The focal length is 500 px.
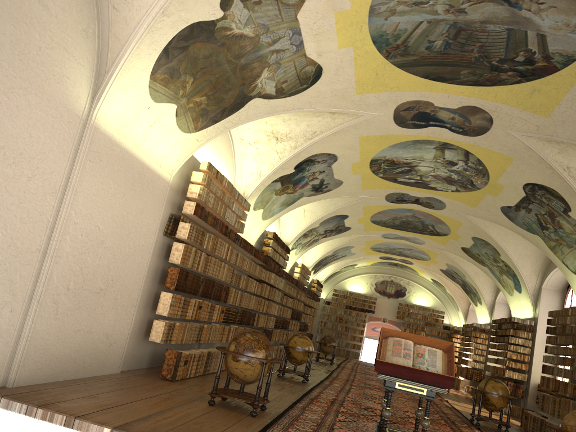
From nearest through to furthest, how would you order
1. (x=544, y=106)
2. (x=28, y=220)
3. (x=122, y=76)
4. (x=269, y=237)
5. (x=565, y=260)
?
(x=28, y=220)
(x=122, y=76)
(x=544, y=106)
(x=565, y=260)
(x=269, y=237)

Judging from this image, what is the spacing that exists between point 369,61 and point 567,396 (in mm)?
12756

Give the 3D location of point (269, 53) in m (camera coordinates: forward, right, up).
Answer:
(9.49, -0.36, 3.29)

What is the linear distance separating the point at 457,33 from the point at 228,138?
6.87 metres

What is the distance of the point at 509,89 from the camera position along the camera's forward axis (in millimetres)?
10528

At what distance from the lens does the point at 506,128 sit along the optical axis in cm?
1213

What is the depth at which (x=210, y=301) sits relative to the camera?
1487 centimetres

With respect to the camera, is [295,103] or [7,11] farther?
[295,103]

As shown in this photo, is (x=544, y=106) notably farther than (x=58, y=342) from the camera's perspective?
Yes

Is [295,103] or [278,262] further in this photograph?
[278,262]

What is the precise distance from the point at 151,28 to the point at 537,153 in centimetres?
974

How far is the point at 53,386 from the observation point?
763 centimetres

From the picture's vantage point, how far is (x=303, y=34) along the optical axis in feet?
30.2

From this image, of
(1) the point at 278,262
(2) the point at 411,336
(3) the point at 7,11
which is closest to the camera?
(3) the point at 7,11

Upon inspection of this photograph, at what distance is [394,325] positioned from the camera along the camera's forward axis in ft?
125

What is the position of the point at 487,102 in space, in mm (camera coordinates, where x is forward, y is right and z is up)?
(11317, 4525, 2811)

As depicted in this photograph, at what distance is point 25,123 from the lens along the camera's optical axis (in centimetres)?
651

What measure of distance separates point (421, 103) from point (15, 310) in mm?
9647

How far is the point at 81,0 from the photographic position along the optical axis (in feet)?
23.4

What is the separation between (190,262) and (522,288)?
1596 cm

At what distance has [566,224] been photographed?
14615 mm

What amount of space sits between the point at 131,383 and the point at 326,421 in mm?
3737

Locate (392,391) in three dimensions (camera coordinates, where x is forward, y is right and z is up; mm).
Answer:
(8304, 1737, -2761)
